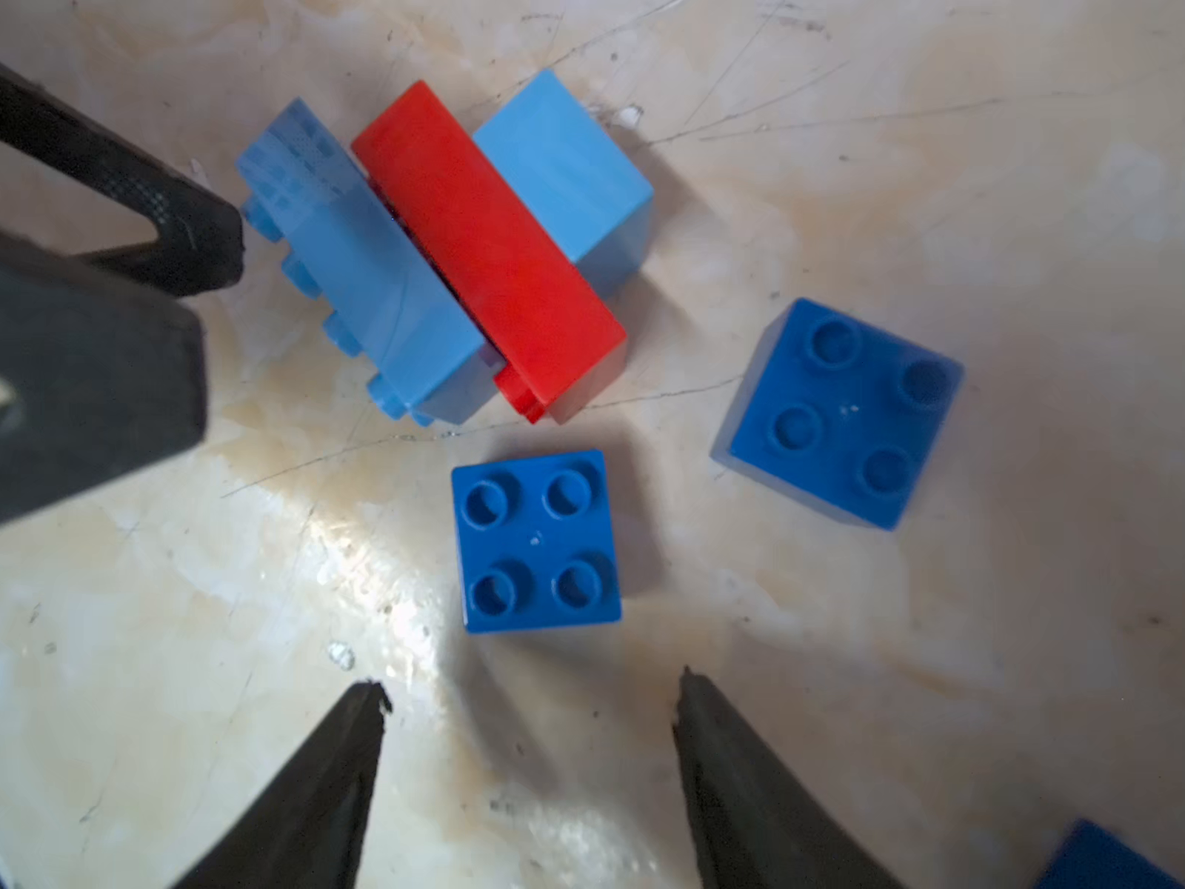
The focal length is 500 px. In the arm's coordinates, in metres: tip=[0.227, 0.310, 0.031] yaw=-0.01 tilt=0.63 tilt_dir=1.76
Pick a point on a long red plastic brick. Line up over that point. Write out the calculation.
Long red plastic brick: pixel (521, 288)
Where the gripper would land: (538, 686)
Error right in the picture ≈ 0.001 m
Error up in the picture ≈ 0.075 m
Picture right, in the arm's axes = (cos(yaw), sin(yaw)) = (cos(-0.01), sin(-0.01)) = (1.000, -0.010)
Picture up, in the arm's axes = (-sin(yaw), cos(yaw)) = (0.010, 1.000)
Move = error right × picture right + error up × picture up = 0.001 × (1.000, -0.010) + 0.075 × (0.010, 1.000) = (0.002, 0.075) m
Target = tip + move = (0.227, 0.310) + (0.002, 0.075) = (0.229, 0.385) m
Length of the move = √(0.002² + 0.075²) = 0.075 m
Lined up to begin with (within 0.02 m)? 0.075 ≥ 0.02, so no
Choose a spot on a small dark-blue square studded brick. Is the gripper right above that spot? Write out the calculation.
Small dark-blue square studded brick: pixel (530, 507)
Where the gripper would land: (538, 686)
Error right in the picture ≈ 0.001 m
Error up in the picture ≈ 0.038 m
Picture right, in the arm's axes = (cos(yaw), sin(yaw)) = (cos(-0.01), sin(-0.01)) = (1.000, -0.010)
Picture up, in the arm's axes = (-sin(yaw), cos(yaw)) = (0.010, 1.000)
Move = error right × picture right + error up × picture up = 0.001 × (1.000, -0.010) + 0.038 × (0.010, 1.000) = (0.001, 0.038) m
Target = tip + move = (0.227, 0.310) + (0.001, 0.038) = (0.228, 0.348) m
Length of the move = √(0.001² + 0.038²) = 0.038 m
Lined up (within 0.02 m)? 0.038 ≥ 0.02, so no
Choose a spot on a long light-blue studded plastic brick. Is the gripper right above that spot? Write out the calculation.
Long light-blue studded plastic brick: pixel (397, 319)
Where the gripper would land: (538, 686)
Error right in the picture ≈ -0.023 m
Error up in the picture ≈ 0.071 m
Picture right, in the arm's axes = (cos(yaw), sin(yaw)) = (cos(-0.01), sin(-0.01)) = (1.000, -0.010)
Picture up, in the arm's axes = (-sin(yaw), cos(yaw)) = (0.010, 1.000)
Move = error right × picture right + error up × picture up = -0.023 × (1.000, -0.010) + 0.071 × (0.010, 1.000) = (-0.022, 0.071) m
Target = tip + move = (0.227, 0.310) + (-0.022, 0.071) = (0.205, 0.381) m
Length of the move = √((-0.022)² + 0.071²) = 0.074 m
Lined up (within 0.02 m)? 0.074 ≥ 0.02, so no
